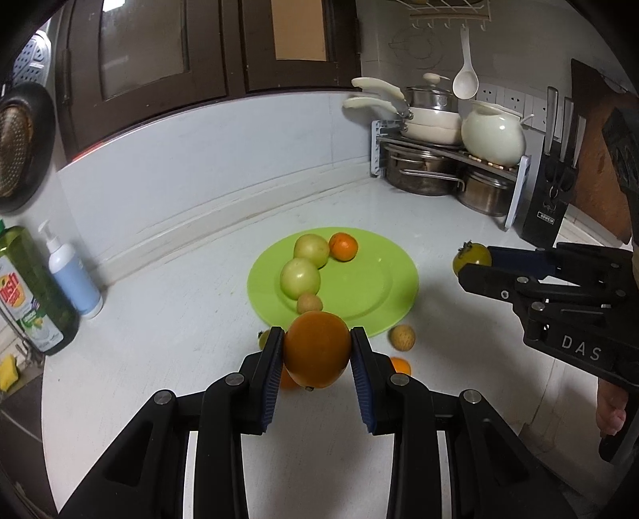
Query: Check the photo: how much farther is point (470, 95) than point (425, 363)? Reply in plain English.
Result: The gap is 14.8 cm.
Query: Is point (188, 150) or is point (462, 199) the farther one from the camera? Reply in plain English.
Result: Looks like point (462, 199).
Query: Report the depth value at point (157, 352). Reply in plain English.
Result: That's 24.3 cm.
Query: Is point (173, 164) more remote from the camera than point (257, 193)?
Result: No.
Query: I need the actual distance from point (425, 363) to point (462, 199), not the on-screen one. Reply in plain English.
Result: Roughly 46.1 cm in a straight line.
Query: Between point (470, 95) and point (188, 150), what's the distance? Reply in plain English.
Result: It's about 61.0 cm.
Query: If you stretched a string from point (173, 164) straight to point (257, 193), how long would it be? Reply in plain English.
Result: ~18.6 cm
